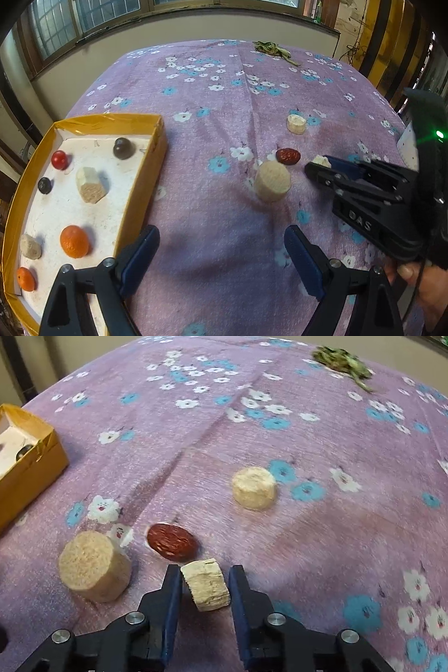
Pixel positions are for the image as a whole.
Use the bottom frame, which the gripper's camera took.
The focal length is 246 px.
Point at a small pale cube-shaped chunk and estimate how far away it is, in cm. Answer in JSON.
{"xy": [206, 589], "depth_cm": 10.9}
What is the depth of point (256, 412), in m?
0.229
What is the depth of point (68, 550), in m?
0.117
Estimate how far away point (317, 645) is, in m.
0.067
